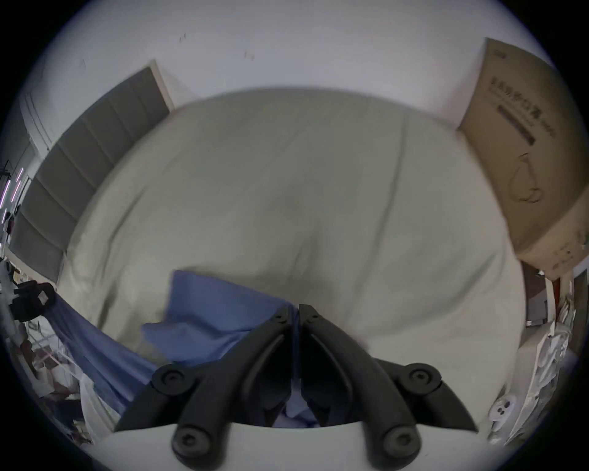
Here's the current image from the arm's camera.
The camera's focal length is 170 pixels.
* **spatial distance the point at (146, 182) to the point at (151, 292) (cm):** 30.4
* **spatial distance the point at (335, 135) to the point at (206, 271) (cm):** 35.5
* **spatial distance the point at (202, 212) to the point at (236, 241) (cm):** 9.0
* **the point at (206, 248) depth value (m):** 0.229
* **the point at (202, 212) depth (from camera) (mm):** 259
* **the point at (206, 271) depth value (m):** 0.213
